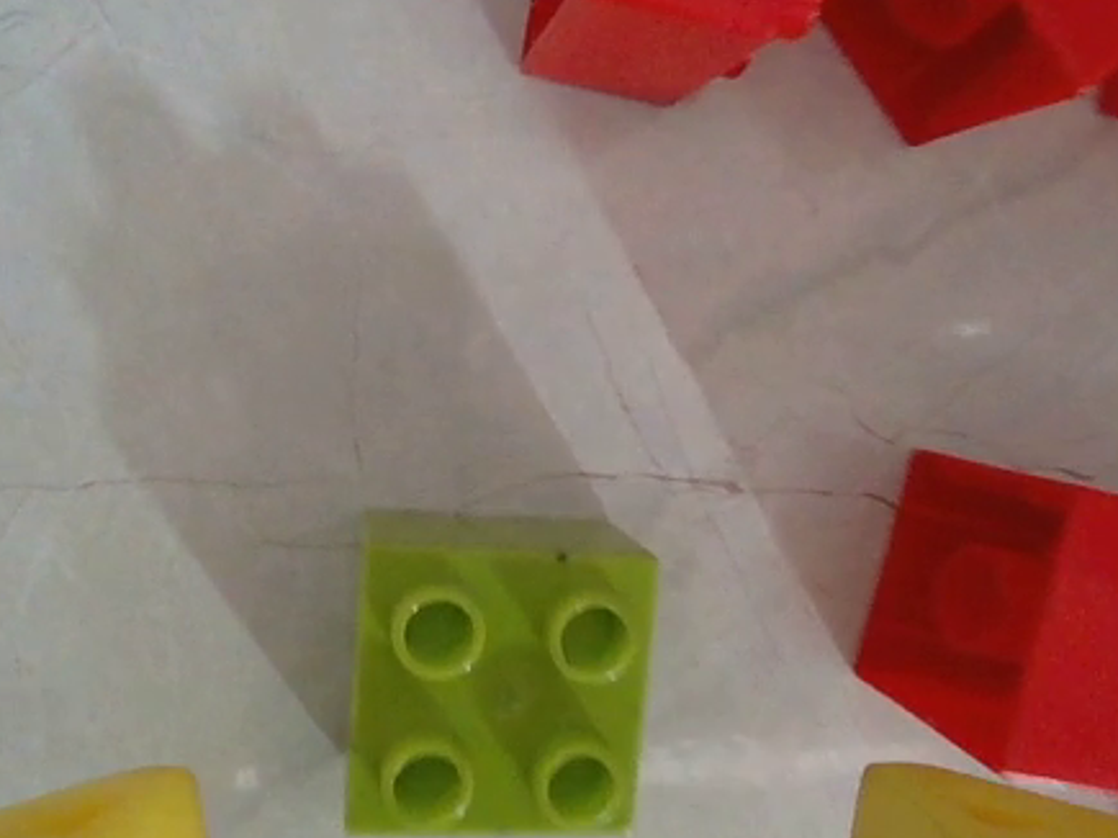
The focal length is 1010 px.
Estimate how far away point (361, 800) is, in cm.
10.5
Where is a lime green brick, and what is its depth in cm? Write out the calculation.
Location: (502, 674)
Endpoints: (356, 673), (649, 682)
Apparent size = sqrt((649 - 356)**2 + (682 - 673)**2) = 293 px
Actual size ~ 3.1 cm
Depth = focal length * actual size / apparent size = 1010 * 3.1 / 293 = 10.7 cm
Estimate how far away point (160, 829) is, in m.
0.082
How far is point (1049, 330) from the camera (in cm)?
13.5
